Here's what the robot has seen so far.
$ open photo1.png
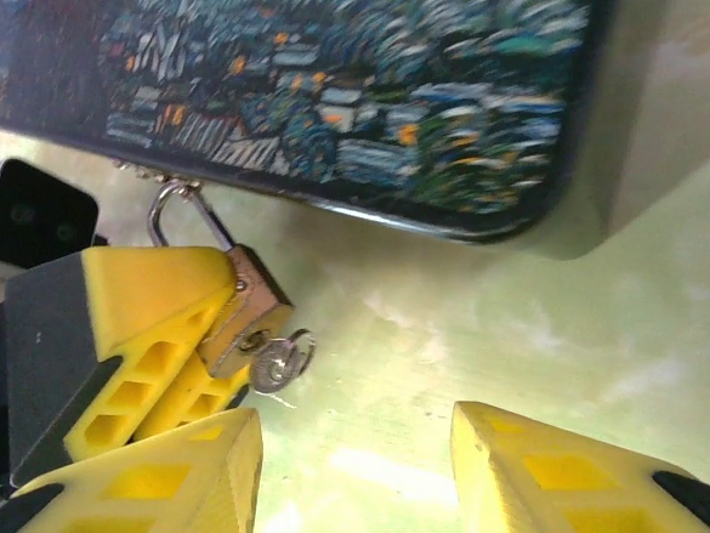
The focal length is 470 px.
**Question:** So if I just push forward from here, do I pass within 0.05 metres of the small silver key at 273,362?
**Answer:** yes

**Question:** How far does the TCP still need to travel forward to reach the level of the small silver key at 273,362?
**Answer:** 0.035 metres

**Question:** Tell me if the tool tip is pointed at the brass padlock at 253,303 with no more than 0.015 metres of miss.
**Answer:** no

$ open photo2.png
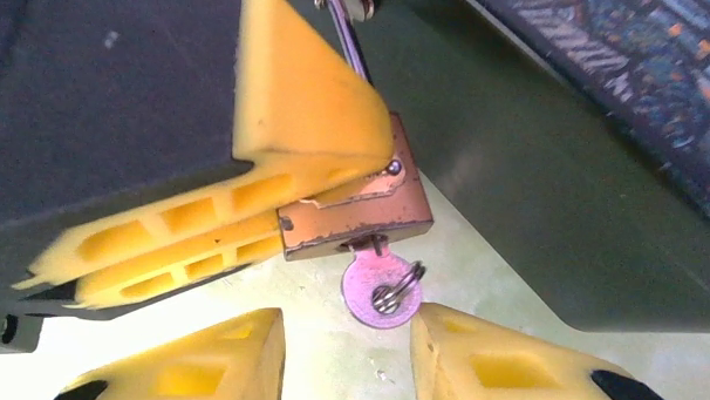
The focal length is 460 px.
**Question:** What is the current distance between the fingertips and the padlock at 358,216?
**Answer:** 0.025 metres

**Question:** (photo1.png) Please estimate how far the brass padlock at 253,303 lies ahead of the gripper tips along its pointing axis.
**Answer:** 0.041 metres

